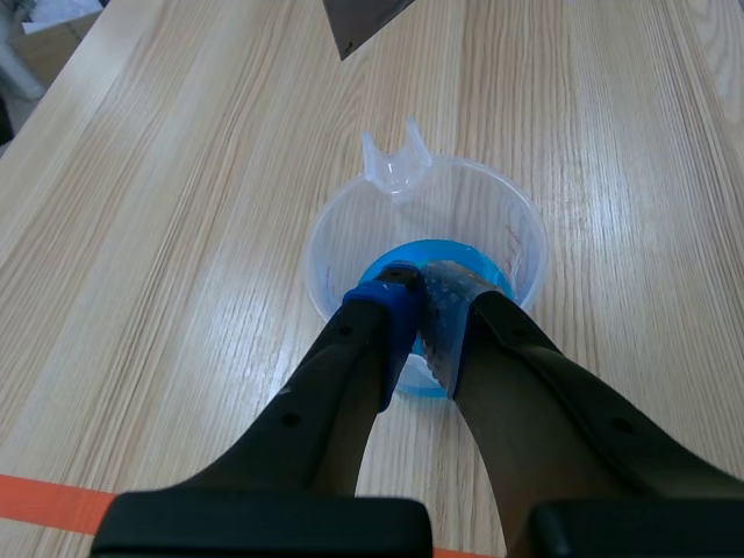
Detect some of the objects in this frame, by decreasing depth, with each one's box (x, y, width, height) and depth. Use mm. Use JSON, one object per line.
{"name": "orange tape strip", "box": [0, 474, 482, 84], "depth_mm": 236}
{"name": "clear plastic measuring cup", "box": [303, 120, 245, 276], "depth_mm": 204}

